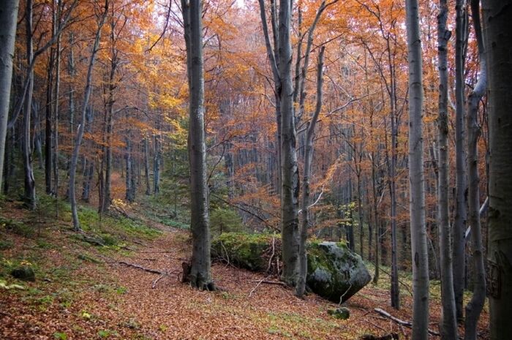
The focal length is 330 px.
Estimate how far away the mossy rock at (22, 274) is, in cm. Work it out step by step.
Edges: (10, 272), (35, 274)
Real size ≈ 37.3 cm
Apparent size = √((35 - 10)² + (274 - 272)²) = 25 px
Depth = focal length × real size / apparent size = 330 × 37.3 / 25 = 492.4 cm
